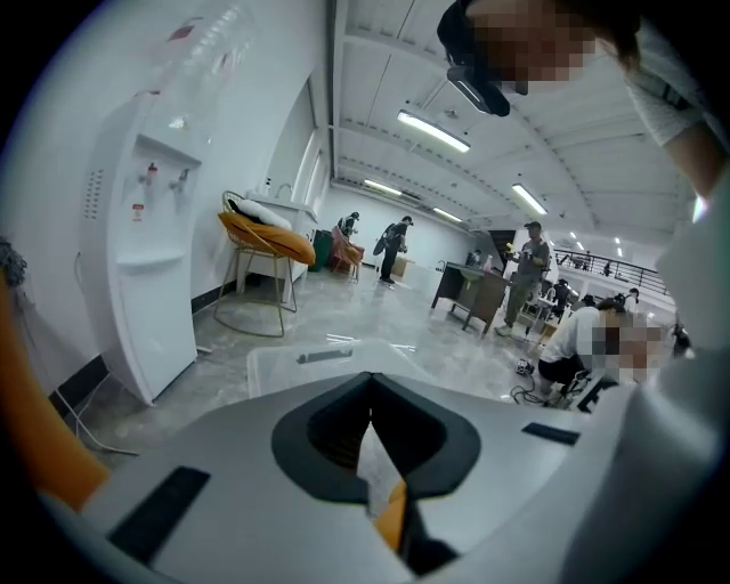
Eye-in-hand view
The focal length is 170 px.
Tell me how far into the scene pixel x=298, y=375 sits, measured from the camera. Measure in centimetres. Roughly 43.7 cm
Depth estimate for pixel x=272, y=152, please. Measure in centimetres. Roughly 113.6 cm
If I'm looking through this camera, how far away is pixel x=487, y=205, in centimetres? Roughly 405.0 cm
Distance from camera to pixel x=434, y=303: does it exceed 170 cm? Yes
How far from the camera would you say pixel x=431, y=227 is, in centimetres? Roughly 507.7 cm
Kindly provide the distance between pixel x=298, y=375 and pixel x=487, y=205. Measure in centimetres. Roughly 580.8 cm
